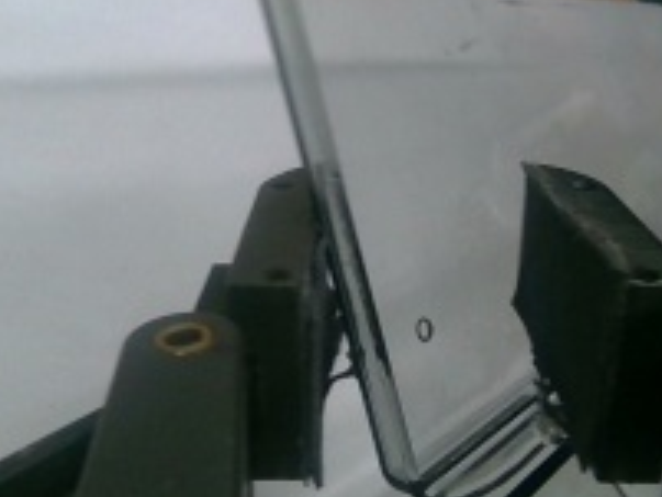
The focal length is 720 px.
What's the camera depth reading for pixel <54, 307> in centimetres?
The depth is 12.4 centimeters.
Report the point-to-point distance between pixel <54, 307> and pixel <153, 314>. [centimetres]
approx 1.8 centimeters
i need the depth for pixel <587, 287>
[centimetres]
8.1 centimeters, roughly.
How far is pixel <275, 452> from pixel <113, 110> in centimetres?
The distance is about 10.1 centimeters.
